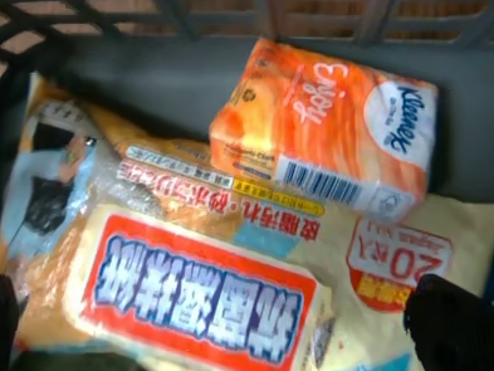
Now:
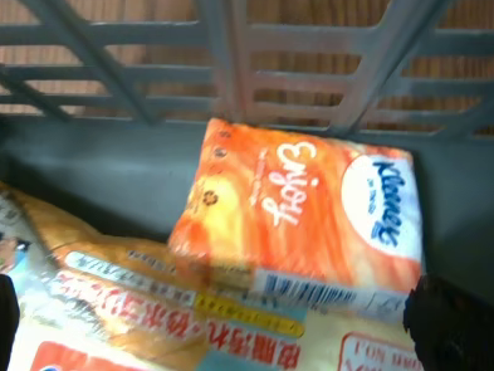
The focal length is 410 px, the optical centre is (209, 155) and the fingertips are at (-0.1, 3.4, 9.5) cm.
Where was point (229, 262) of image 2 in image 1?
[257, 147]
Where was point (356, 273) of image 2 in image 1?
[364, 169]
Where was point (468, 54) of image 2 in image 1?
out of view
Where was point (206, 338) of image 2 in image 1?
[241, 214]
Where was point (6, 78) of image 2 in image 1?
out of view
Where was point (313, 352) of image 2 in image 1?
[331, 228]
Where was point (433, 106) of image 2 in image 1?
[449, 12]
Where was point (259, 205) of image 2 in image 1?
[290, 106]
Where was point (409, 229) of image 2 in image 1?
[420, 143]
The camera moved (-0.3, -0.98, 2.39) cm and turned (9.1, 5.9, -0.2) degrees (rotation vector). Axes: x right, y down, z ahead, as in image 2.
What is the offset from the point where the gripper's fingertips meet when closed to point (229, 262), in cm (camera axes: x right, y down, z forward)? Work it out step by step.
Same point in image 1: (257, 147)
Lens distortion: small
Without the rotation = (257, 147) rotated by (-9.1, -5.9, 0.2) degrees = (215, 212)
Shift in y = 212 - 262 = -50 px
Pixels from centre = 212 - 155 = 57 px
Depth = (focal length * move down - pixels from centre * move ahead) / shift = (410 * (-0.98) - 57 * 2.39) / (-50) = (-401.8 - 136.23) / (-50) = -538.03 / (-50) = 10.8 cm
Right of the camera = (x - centre x) * depth / focal length = (229 - 209) * 10.8 / 410 = 0.5 cm
Down from the camera = (y - centre y) * depth / focal length = (262 - 155) * 10.8 / 410 = 2.8 cm
From the fingertips = (right, down, depth) - fingertips = (0.5, 2.8, 10.8) - (-0.1, 3.4, 9.5) = (0.6, -0.6, 1.3) cm
If I closed now, would that point be between the fingertips? maybe
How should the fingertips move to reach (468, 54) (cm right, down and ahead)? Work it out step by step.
Same point in image 1: out of view, so can't triangulate
Depth by eye ~ 9.1 cm
Right of the camera = (x - centre x) * depth / focal length = (468 - 209) * 9.1 / 410 = 5.7 cm
Down from the camera = (y - centre y) * depth / focal length = (54 - 155) * 9.1 / 410 = -2.2 cm
From the fingertips = (right, down, depth) - fingertips = (5.7, -2.2, 9.1) - (-0.1, 3.4, 9.5) = (5.8, -5.6, -0.4) cm
If I closed now, would that point be between the fingertips? no
